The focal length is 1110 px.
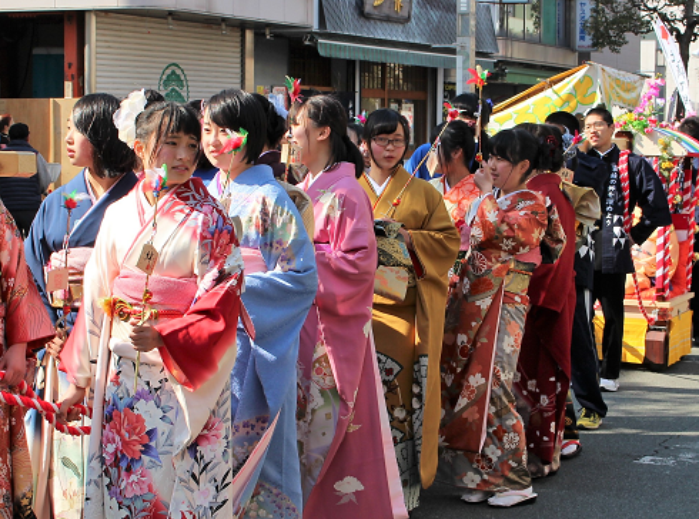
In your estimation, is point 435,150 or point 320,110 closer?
point 320,110

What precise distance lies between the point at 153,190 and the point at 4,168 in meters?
0.54

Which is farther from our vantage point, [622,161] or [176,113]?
[622,161]

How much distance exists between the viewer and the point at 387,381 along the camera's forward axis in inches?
199

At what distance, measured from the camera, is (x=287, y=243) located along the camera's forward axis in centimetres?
384

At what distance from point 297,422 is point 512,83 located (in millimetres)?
23866

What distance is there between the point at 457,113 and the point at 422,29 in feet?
53.1

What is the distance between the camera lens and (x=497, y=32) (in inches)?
1033

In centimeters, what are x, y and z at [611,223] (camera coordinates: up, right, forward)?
(25, 180, 772)

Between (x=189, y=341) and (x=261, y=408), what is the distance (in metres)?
0.64

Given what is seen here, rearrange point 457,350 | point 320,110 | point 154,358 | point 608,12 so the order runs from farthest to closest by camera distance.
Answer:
point 608,12 → point 457,350 → point 320,110 → point 154,358

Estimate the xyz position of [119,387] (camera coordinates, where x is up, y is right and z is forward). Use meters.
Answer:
(-0.39, -0.71, 3.37)

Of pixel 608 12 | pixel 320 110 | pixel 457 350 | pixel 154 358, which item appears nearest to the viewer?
pixel 154 358

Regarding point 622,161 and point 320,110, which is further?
point 622,161

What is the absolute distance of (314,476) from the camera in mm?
4477

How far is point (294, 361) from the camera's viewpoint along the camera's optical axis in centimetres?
389

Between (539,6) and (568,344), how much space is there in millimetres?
23987

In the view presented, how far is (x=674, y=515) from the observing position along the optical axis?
519 cm

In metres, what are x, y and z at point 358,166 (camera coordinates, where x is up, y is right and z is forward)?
(0.40, 0.04, 4.73)

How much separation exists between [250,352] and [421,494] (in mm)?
2071

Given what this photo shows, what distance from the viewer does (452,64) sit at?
2290 centimetres

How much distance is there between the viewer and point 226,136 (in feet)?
12.3

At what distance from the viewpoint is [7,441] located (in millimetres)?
3673
